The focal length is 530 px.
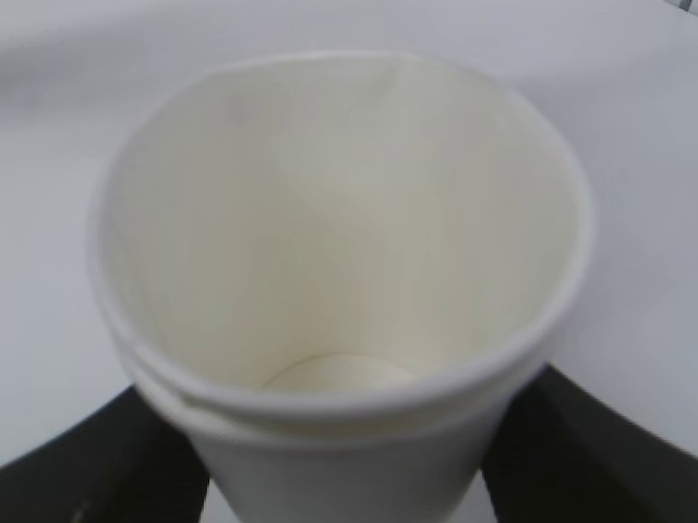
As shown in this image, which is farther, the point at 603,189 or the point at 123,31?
the point at 123,31

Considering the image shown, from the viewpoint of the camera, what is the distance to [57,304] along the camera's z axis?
229 mm

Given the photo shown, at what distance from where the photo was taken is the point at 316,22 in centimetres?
40.6

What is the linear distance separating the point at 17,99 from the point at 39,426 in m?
0.239

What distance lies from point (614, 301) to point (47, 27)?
1.421 ft

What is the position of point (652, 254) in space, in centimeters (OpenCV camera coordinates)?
(13.7, 0.6, 24.6)

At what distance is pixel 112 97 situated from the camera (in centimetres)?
34.2

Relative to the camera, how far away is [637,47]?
375 mm

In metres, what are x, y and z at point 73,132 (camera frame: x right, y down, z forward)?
(-0.163, -0.064, 0.316)

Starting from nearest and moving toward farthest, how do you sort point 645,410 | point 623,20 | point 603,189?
1. point 645,410
2. point 603,189
3. point 623,20

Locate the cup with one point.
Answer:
[338,284]

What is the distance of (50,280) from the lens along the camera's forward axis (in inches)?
9.37

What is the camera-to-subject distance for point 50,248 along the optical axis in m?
0.252

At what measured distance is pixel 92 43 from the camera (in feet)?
1.288

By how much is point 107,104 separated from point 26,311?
160mm

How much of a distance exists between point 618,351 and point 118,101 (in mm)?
310

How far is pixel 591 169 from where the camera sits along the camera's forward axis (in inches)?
11.33

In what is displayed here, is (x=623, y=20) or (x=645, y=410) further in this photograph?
(x=623, y=20)
